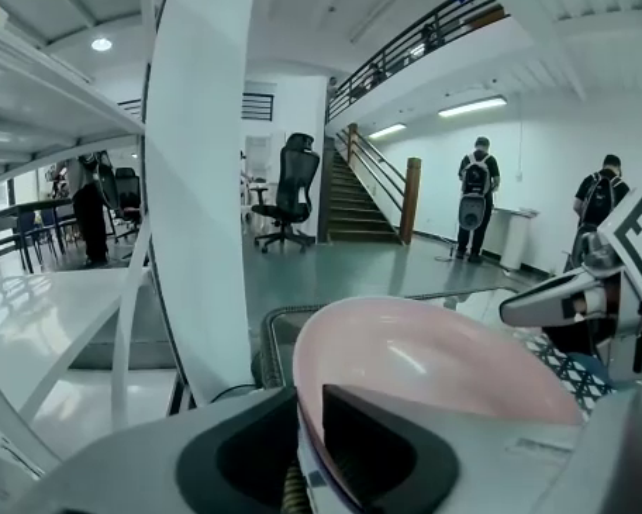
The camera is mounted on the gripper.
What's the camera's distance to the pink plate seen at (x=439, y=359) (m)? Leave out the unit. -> 0.15
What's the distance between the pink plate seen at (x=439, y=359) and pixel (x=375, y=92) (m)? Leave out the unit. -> 4.80
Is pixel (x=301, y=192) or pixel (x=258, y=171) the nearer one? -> pixel (x=301, y=192)
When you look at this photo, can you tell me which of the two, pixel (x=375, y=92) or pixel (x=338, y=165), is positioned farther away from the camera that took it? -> pixel (x=338, y=165)
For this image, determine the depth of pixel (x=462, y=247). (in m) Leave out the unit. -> 2.67
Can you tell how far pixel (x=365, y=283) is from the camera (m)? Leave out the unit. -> 1.54
